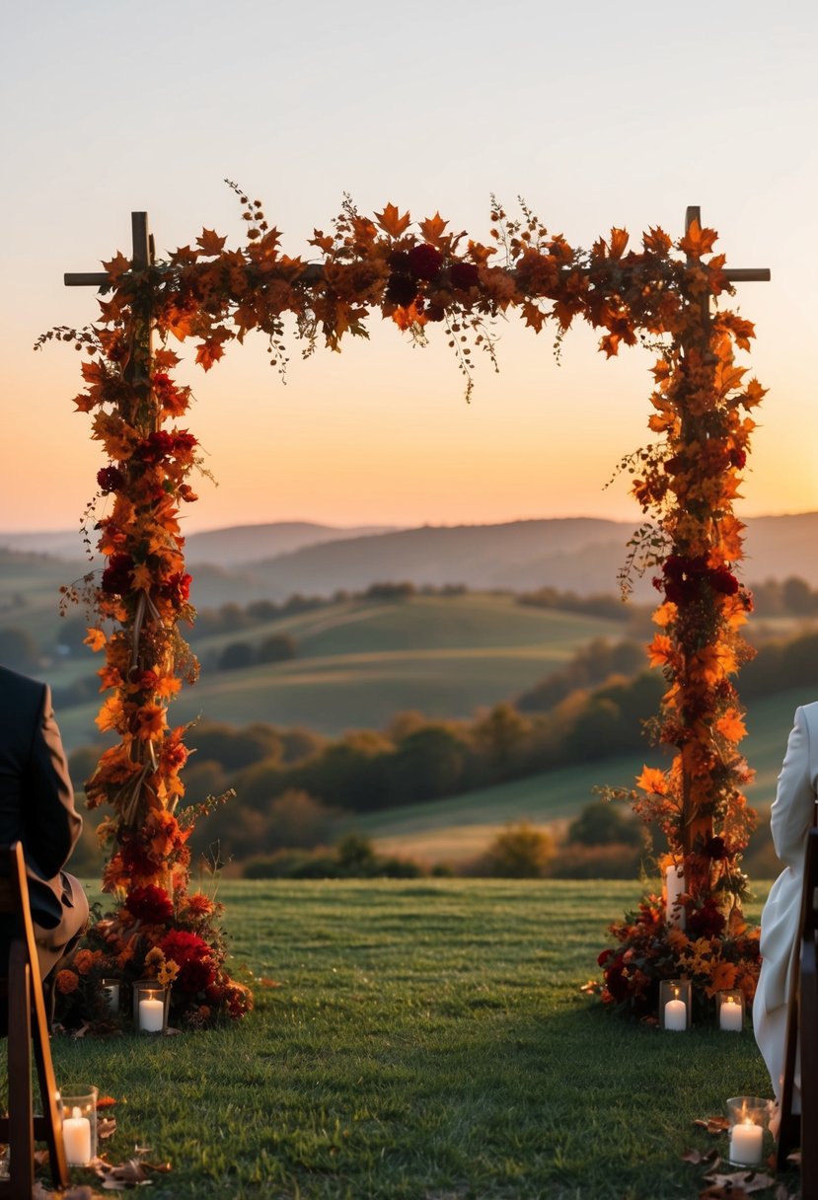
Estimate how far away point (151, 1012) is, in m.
5.61
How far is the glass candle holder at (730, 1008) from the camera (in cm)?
569.1
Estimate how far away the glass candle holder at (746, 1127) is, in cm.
386.9
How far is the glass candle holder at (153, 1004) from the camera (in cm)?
561.3
